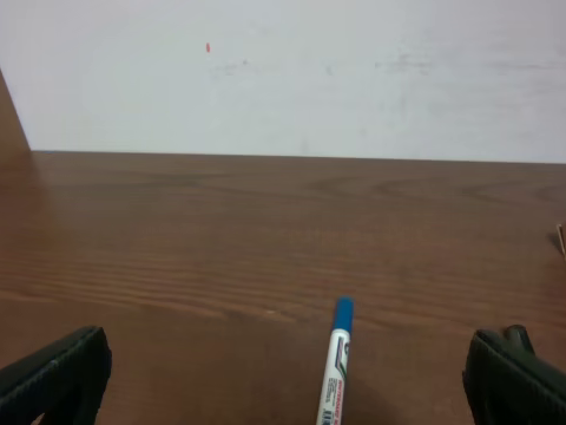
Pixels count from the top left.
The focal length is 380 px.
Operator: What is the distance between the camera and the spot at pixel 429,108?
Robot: 22.5 inches
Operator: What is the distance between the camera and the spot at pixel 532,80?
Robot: 20.9 inches
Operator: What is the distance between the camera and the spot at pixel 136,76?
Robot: 24.4 inches
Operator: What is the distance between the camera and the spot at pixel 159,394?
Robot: 10.7 inches
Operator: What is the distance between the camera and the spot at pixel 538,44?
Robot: 19.9 inches
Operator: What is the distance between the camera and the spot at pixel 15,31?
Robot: 24.0 inches
